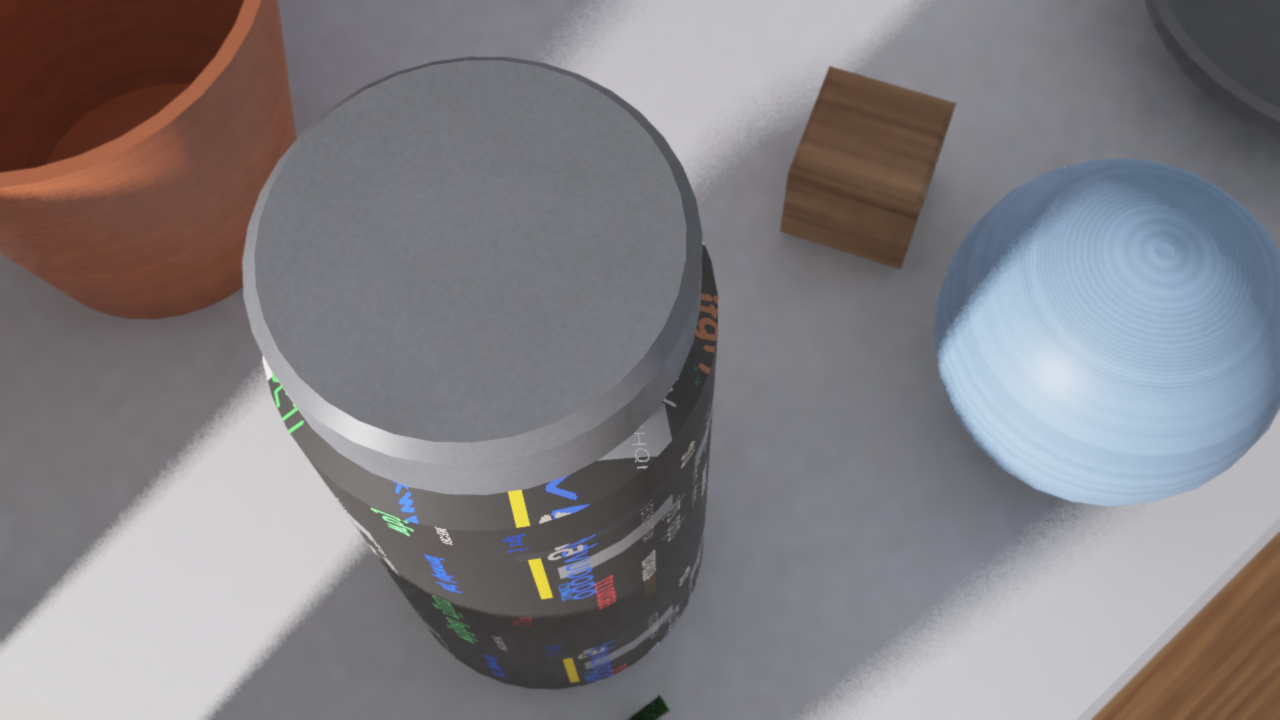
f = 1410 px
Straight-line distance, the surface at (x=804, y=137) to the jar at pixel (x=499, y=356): 151 millimetres.
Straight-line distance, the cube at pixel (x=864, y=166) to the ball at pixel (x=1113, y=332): 73 millimetres.
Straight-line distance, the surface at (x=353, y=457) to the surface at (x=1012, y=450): 137 millimetres.
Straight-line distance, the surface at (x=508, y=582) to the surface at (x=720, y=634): 94 millimetres.
